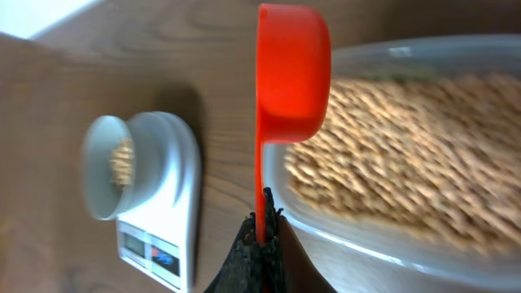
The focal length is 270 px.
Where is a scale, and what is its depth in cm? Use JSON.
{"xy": [155, 208], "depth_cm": 33.2}
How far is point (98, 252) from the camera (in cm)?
47.2
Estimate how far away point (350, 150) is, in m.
0.17
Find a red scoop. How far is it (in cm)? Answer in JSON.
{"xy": [294, 45], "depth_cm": 10.0}
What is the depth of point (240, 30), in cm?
30.7
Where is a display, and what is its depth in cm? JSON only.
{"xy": [168, 261], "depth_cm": 32.8}
